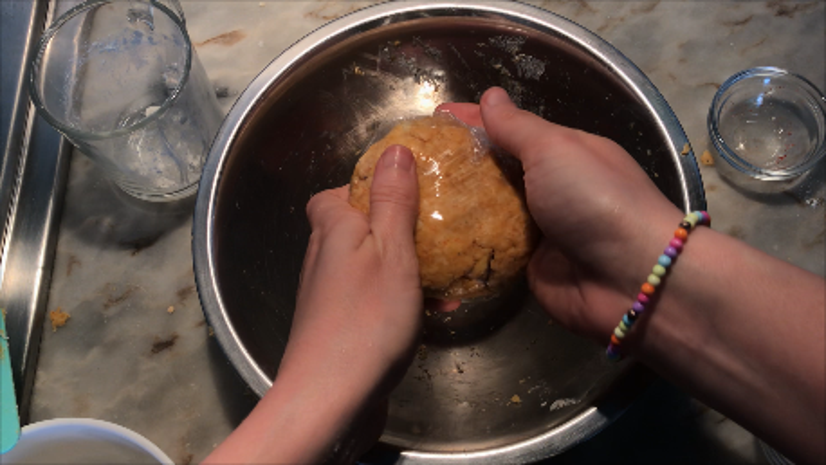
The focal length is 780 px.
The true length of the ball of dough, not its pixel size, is 9.9 centimeters.
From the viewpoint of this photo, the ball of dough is 39.2 centimeters away.
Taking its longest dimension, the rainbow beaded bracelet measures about 7.3 centimeters.
